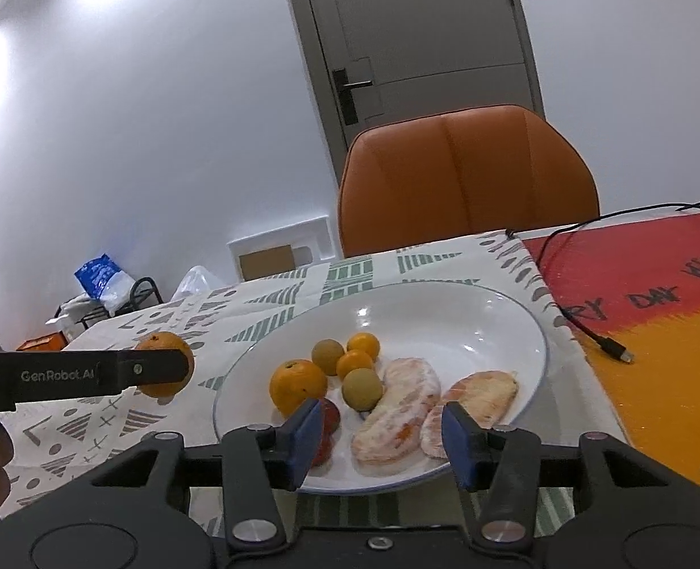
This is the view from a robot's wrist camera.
How much distance separates the camera from the white plate at <459, 323>? I need it in millimetres. No need to be exact. Digits only.
295
am i right that the spot at <583, 453> is further from camera than the spot at <413, 65>
Answer yes or no.
No.
Is the spot at <413, 564> less than 30 mm from the camera? Answer yes or no.
No.
So how far away from us is the spot at <345, 92> in this picture? I need it in millimetres. No need to be exact. Digits only.
1566
